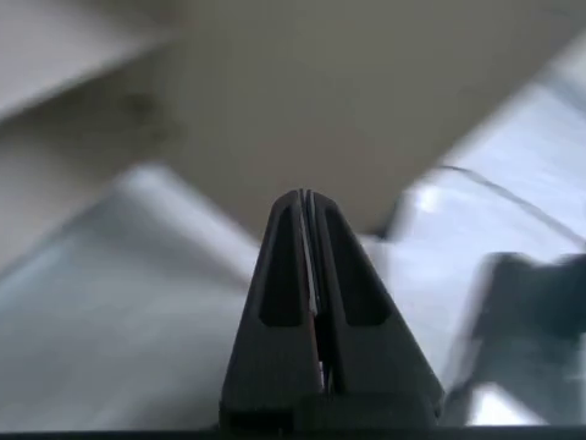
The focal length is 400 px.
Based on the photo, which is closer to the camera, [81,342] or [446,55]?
[446,55]

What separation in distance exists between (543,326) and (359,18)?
41.7 centimetres

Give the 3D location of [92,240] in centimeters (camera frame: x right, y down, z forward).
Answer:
(-38.3, 3.8, 73.9)

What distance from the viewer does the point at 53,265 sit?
68.4 cm

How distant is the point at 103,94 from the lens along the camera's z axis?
0.668m

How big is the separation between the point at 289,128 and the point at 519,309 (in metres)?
0.379

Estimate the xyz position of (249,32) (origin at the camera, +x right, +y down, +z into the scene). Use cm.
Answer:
(-5.3, -22.8, 48.2)

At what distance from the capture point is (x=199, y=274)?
816 mm

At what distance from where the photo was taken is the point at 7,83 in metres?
0.393

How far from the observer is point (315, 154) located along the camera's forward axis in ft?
1.969

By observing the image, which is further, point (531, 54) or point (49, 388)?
point (49, 388)

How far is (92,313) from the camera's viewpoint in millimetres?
683

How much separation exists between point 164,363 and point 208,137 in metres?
0.407

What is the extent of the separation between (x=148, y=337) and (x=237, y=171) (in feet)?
1.125

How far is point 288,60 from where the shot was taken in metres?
0.495

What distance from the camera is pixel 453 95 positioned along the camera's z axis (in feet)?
1.534

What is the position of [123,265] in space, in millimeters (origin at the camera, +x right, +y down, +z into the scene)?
(-325, 88, 748)

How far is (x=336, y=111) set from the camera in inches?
20.96

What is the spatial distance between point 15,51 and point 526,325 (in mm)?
661

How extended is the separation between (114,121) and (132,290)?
1.030 feet
